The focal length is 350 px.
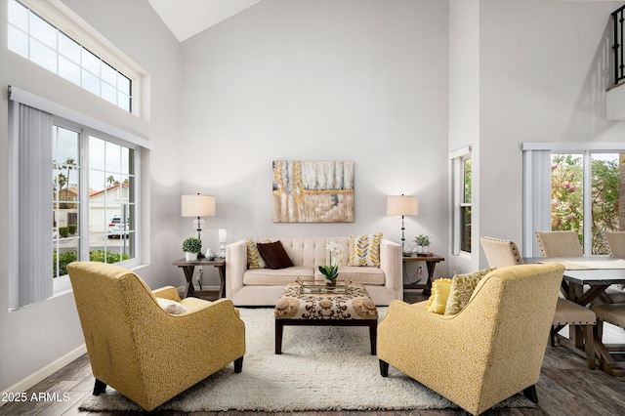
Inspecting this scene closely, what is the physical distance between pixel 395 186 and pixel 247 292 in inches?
102

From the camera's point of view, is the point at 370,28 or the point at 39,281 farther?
the point at 370,28

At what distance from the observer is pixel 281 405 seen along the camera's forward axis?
2072 millimetres

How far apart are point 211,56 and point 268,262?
3121 millimetres

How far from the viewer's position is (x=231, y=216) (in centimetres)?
509

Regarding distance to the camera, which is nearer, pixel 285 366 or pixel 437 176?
pixel 285 366

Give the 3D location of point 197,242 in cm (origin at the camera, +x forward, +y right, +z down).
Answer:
(445, -146, 44)

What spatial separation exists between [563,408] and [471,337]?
0.91m

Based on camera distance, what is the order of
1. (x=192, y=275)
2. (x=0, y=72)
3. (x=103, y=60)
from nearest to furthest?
(x=0, y=72), (x=103, y=60), (x=192, y=275)

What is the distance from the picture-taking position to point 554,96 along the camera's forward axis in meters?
4.29

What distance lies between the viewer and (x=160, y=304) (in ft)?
6.93

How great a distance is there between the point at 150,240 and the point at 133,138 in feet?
4.09

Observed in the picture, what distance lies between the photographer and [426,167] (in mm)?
5137

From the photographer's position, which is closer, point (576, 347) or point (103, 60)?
point (576, 347)

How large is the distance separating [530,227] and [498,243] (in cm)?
192

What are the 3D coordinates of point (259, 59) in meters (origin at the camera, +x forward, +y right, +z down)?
(5.12, -0.78, -2.18)

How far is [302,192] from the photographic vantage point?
504 cm

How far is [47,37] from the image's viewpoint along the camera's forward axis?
272cm

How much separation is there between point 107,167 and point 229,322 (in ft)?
7.49

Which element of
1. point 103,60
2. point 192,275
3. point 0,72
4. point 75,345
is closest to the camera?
point 0,72

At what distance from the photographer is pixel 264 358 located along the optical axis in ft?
8.94

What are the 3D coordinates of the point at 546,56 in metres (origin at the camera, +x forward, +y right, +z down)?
(4.29, 2.87, -1.86)

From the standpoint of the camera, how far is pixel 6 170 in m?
2.23
